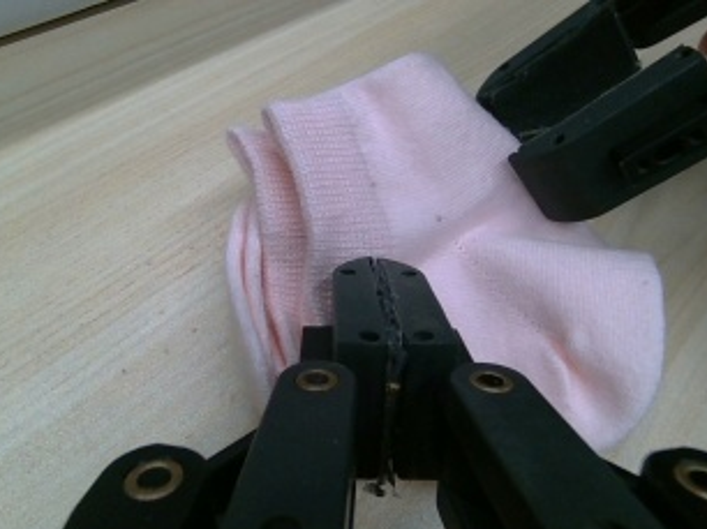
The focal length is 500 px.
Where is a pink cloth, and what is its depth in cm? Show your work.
Location: (375, 167)
Edge pixels: (239, 210), (657, 274)
Size in the image = sqrt((657 - 239)^2 + (274 - 210)^2) = 423 px
Actual size ≈ 9.7 cm
Depth = focal length * actual size / size in the image = 500 * 9.7 / 423 = 11.5 cm
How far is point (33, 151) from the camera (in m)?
0.14
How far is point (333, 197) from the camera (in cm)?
10.4
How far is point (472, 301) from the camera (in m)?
0.11
